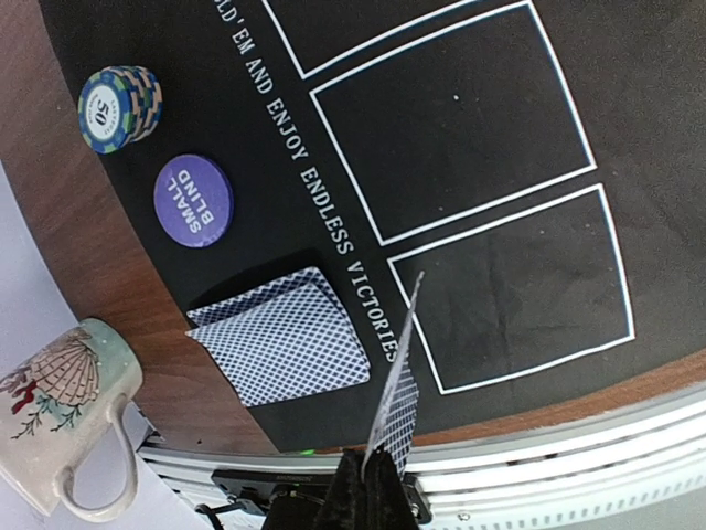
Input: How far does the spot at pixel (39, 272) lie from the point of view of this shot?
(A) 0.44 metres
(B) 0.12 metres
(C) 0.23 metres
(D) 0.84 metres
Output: (C)
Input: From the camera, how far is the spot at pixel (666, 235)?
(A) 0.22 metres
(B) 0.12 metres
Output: (B)
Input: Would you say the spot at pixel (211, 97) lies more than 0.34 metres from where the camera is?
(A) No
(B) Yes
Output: (A)
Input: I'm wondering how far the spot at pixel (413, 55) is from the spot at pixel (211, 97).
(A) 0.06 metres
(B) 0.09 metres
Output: (B)
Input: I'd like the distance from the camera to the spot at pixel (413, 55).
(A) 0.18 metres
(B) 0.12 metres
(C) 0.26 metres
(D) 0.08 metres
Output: (B)
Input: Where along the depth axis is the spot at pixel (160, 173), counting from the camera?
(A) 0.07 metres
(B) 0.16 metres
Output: (B)
